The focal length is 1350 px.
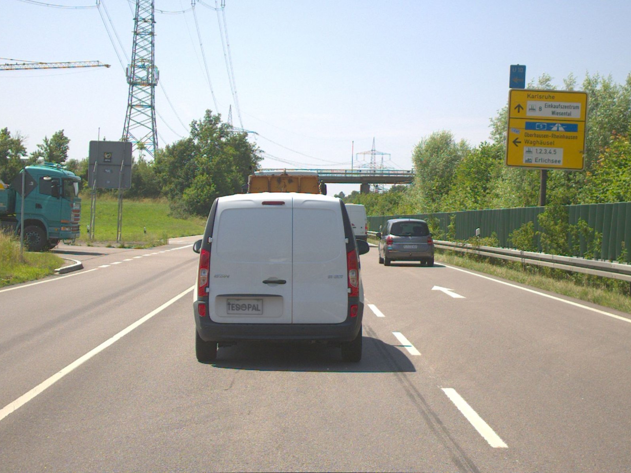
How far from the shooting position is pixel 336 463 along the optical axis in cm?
846

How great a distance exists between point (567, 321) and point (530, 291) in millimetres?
8533

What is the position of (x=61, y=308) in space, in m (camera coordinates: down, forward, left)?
(1.19, 22.28, 4.19)

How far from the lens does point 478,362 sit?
1446cm

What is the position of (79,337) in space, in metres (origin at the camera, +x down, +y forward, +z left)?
(1.27, 17.01, 2.97)

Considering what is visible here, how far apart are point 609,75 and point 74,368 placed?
3320 centimetres

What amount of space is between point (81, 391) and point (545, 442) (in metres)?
4.33

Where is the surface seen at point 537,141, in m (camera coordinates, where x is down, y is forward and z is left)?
(-3.01, 43.25, -7.09)

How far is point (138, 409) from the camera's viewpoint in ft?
35.2

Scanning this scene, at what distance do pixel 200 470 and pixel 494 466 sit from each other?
6.05ft

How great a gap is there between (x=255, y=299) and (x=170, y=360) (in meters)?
1.57

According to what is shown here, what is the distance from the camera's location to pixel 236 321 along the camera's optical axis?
13401 millimetres

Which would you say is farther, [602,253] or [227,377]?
[602,253]

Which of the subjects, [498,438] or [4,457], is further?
[498,438]

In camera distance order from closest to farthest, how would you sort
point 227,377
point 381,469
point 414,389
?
point 381,469
point 414,389
point 227,377

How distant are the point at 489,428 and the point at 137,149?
64.4 m

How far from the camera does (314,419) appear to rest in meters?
10.3

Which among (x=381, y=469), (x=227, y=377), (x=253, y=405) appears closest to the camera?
(x=381, y=469)

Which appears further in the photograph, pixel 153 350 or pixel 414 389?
pixel 153 350

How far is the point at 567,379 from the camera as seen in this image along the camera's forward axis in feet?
42.5

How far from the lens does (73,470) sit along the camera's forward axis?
825cm

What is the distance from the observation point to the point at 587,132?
141ft

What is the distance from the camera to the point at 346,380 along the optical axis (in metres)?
12.9
